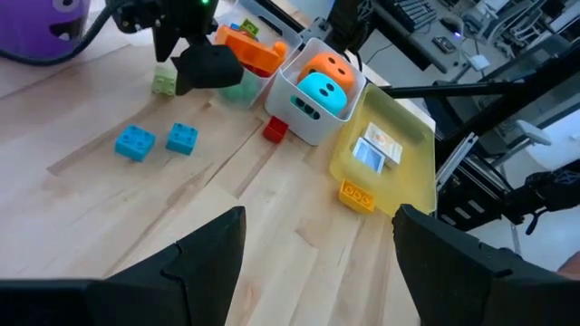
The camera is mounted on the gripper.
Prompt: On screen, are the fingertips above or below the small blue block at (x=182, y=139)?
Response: below

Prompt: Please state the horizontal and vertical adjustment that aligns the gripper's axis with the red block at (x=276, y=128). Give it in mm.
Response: left by 37 / down by 49

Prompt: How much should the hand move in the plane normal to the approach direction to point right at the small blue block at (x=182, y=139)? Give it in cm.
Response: left by 15.2 / down by 4.0

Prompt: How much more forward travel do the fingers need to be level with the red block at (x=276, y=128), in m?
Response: 0.368

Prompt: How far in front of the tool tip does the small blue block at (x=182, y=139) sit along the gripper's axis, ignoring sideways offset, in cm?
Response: 26.7

